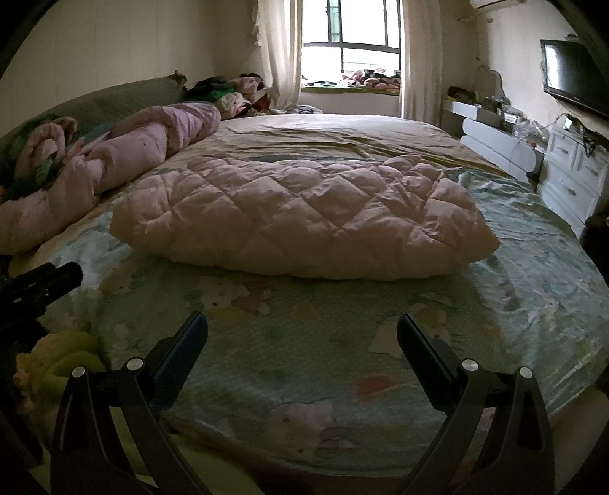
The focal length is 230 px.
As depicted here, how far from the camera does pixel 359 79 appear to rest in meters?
2.327

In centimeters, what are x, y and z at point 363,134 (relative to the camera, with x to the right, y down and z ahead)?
(27.7, -53.7, 96.2)

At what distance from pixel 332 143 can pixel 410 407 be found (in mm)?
850

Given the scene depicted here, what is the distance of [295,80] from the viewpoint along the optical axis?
2.178 meters

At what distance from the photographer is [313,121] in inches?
51.12

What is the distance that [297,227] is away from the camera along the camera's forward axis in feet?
0.875

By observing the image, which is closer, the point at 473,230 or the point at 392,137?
the point at 473,230

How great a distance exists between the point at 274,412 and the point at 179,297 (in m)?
0.196

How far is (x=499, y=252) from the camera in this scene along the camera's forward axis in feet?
0.984

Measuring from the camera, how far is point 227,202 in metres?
0.287

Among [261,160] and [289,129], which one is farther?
[289,129]

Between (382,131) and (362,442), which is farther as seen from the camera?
(382,131)

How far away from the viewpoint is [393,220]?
0.264m

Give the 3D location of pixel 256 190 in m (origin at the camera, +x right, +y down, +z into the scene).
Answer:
(-0.062, -0.079, 0.298)

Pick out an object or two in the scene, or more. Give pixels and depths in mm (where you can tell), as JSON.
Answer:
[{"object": "pale pink quilted puffer garment", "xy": [300, 217], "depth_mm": 273}, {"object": "round bed", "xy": [533, 266]}, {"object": "rolled pink duvet", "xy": [125, 156], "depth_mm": 676}, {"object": "yellow-green plush rug", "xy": [68, 358]}]

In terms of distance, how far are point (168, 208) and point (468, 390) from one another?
1.320 feet

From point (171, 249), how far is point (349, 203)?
248 mm

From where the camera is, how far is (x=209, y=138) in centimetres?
117.6
